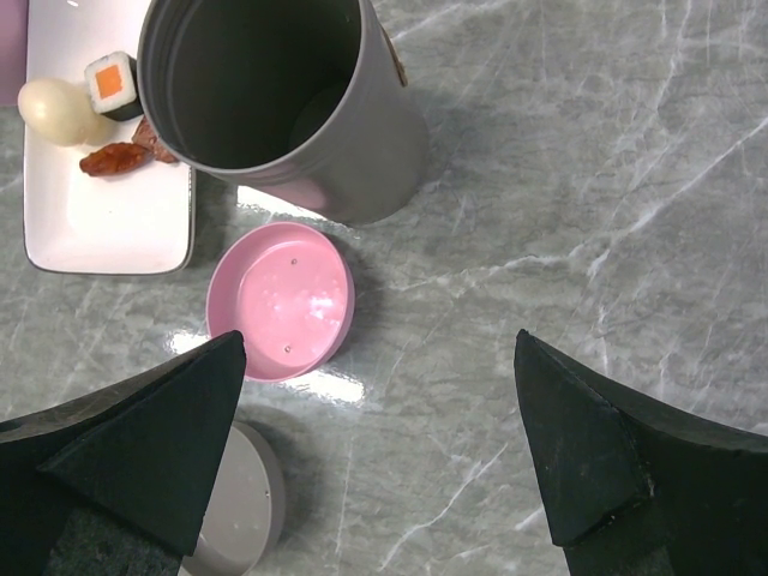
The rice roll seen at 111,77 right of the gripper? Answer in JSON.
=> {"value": false}
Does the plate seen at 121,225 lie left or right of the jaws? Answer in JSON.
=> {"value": "left"}
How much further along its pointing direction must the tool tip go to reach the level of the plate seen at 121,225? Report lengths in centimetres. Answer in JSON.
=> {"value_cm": 19.4}
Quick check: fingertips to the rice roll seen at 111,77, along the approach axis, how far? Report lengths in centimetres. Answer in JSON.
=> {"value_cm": 26.4}
